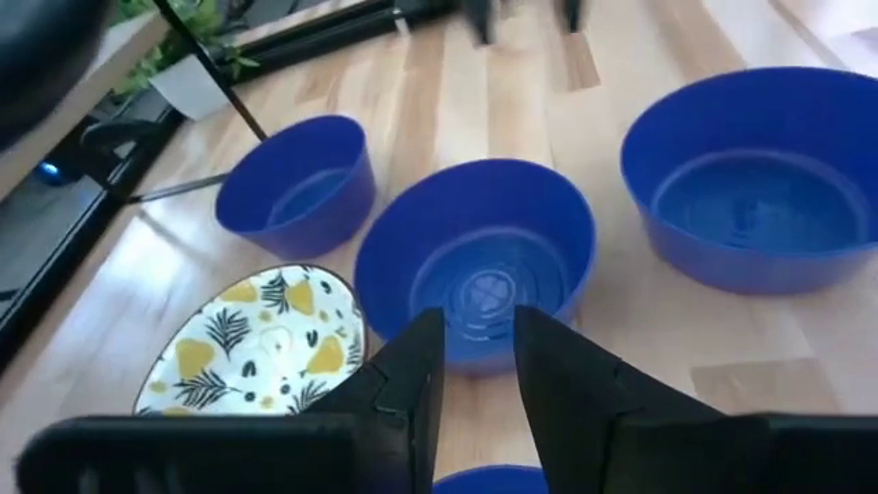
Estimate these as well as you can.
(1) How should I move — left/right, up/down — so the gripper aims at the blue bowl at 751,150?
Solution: 0.166 m to the right, 0.024 m up.
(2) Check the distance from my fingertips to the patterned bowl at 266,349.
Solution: 0.191 m.
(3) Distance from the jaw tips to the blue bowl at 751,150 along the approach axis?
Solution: 0.161 m.
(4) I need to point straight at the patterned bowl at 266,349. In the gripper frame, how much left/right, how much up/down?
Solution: 0.113 m to the left, 0.087 m down.
